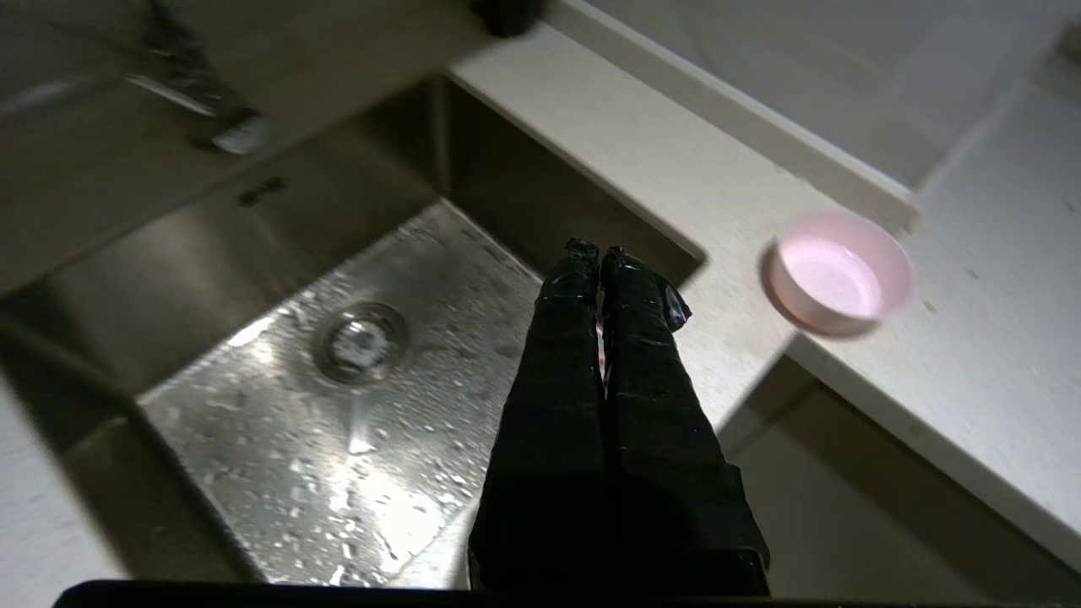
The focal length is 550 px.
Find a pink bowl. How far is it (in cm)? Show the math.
Location: (839, 267)
Opposite edges: (783, 306), (891, 236)
Apparent size = √((891 - 783)² + (306 - 236)²) = 129 px
Actual size ≈ 12.0 cm
Distance = focal length · actual size / apparent size = 550 · 12.0 / 129 = 51.2 cm
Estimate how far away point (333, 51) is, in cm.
62.6
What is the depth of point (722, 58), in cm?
57.6
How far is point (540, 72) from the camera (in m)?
0.65
